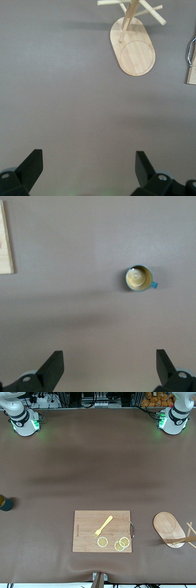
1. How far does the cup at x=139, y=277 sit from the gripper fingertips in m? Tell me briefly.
The cup at x=139, y=277 sits 0.429m from the gripper's fingertips.
